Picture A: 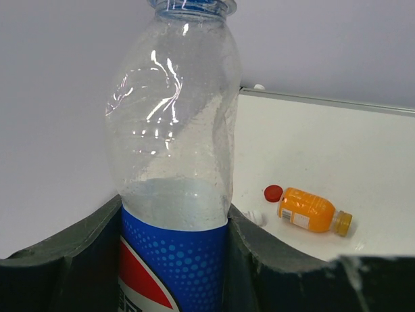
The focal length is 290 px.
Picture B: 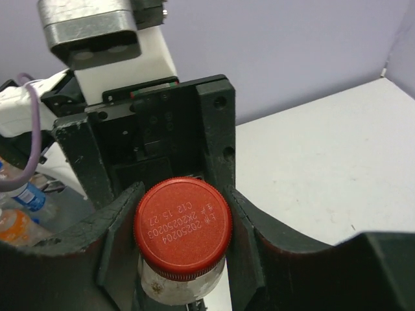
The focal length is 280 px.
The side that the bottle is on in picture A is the right.
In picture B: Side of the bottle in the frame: left.
